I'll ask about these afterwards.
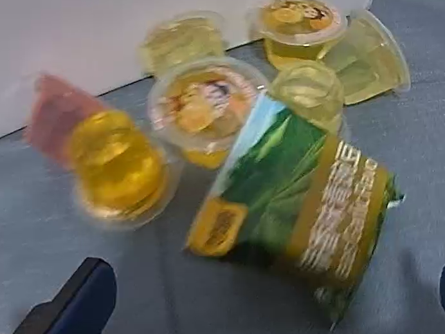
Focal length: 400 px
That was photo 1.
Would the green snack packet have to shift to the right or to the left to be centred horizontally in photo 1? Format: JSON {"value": "left"}
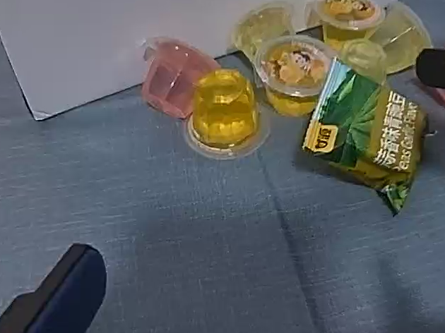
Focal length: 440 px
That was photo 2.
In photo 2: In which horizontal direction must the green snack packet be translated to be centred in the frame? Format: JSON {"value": "left"}
